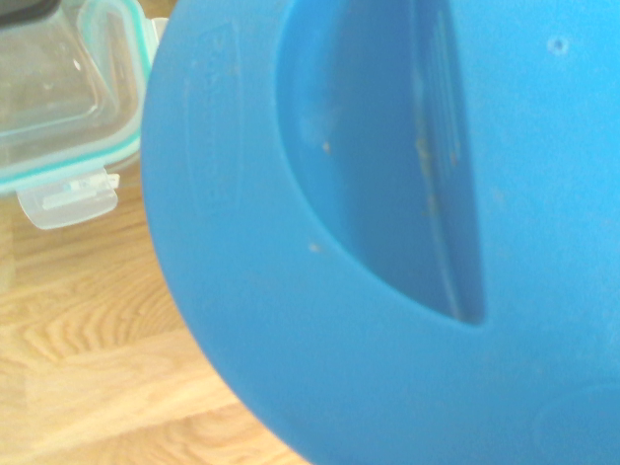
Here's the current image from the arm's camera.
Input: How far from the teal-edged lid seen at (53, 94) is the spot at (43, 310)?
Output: The distance is about 13 cm.
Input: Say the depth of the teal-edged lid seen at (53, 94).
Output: Approximately 35 cm.
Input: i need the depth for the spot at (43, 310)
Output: I'd estimate 37 cm.
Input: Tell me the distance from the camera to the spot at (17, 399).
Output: 36 cm, roughly.
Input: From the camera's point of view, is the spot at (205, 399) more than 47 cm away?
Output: No.
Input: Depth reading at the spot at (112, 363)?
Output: The spot at (112, 363) sits about 36 cm away.
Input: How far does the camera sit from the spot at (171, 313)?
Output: Estimated at 37 cm.
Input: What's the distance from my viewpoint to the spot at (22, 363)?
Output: 36 cm.
